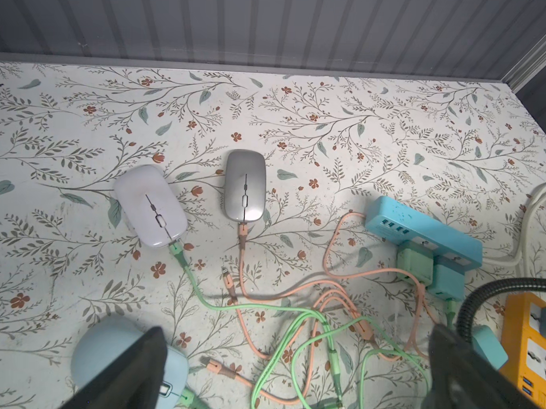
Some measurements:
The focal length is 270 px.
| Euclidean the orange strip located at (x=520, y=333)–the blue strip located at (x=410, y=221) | 188 millimetres. |
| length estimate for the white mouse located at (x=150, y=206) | 107 millimetres. |
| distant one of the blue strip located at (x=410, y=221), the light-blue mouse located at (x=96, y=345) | The blue strip. |
